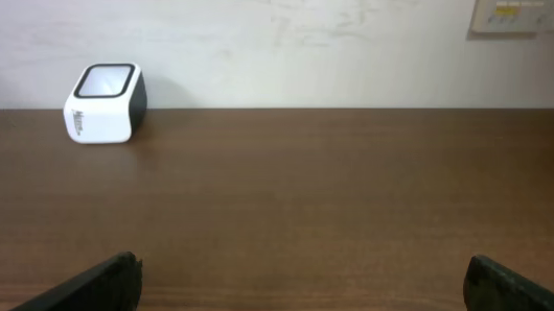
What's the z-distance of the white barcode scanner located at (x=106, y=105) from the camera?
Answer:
About 48.2 centimetres
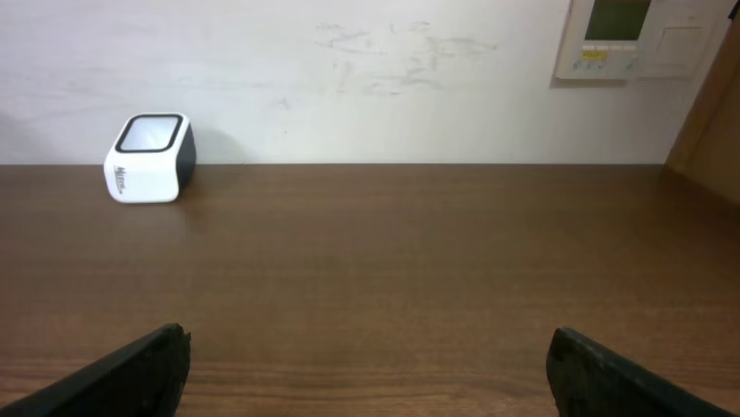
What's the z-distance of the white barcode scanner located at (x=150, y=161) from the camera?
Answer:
About 48.1 centimetres
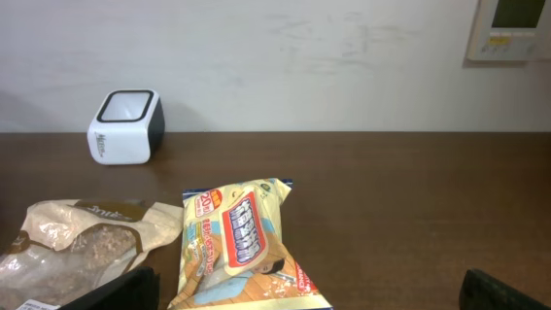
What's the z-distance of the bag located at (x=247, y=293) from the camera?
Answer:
About 23.3 centimetres
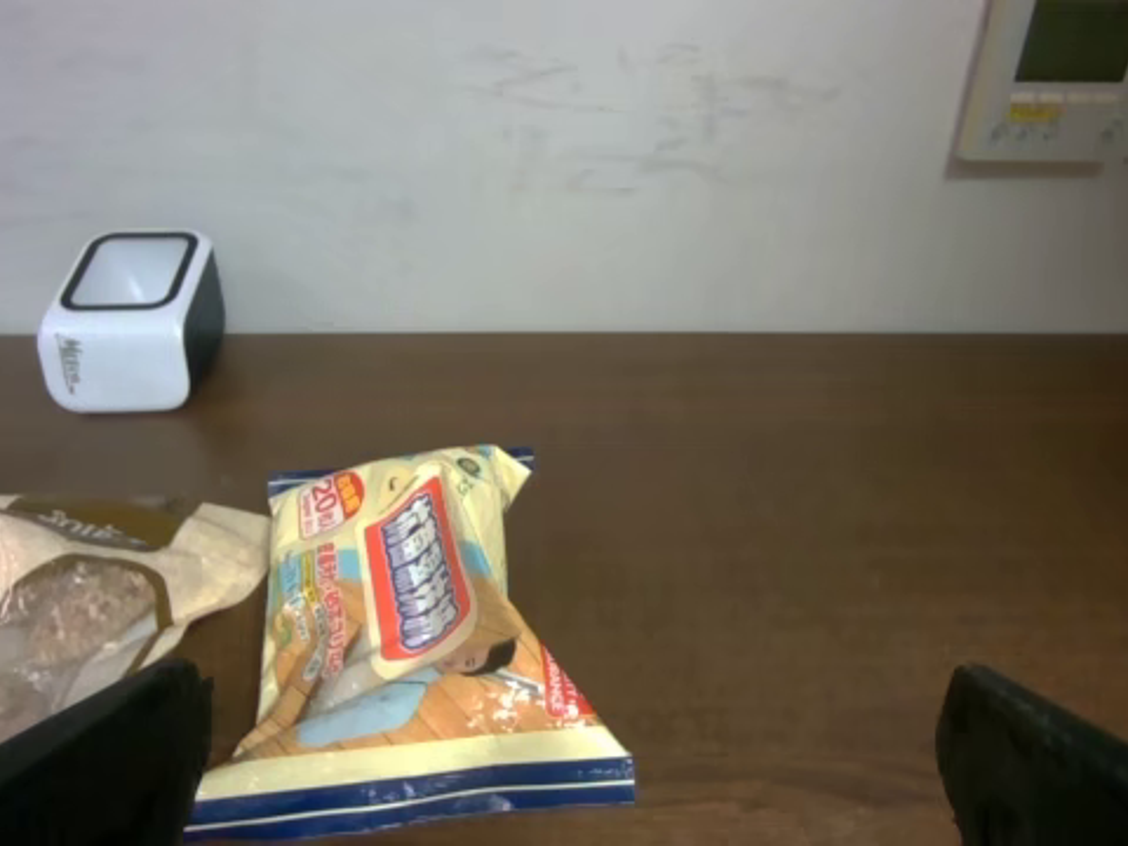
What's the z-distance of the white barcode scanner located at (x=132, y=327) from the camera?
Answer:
About 48.0 centimetres
